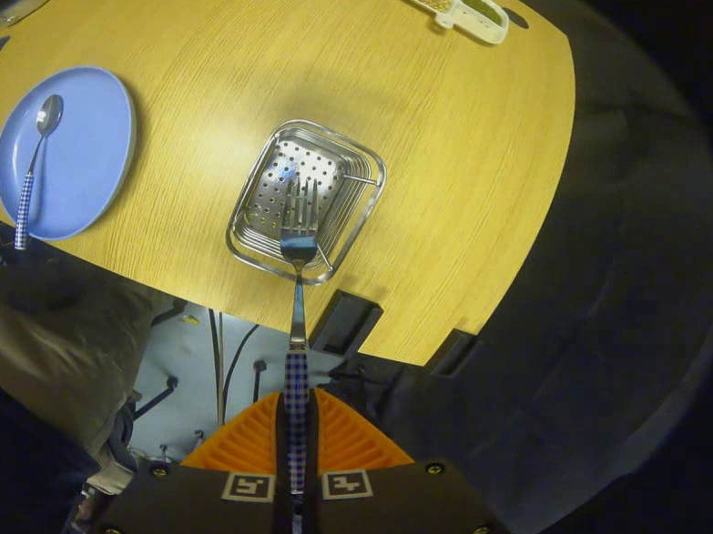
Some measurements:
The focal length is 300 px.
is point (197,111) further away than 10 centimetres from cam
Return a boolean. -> true
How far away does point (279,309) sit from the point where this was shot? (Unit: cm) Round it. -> 31 centimetres
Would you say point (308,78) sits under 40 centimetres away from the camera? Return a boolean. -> true
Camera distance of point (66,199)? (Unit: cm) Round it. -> 19 centimetres
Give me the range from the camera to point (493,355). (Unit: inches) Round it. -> 18 inches
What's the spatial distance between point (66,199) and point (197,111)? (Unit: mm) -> 176 millimetres
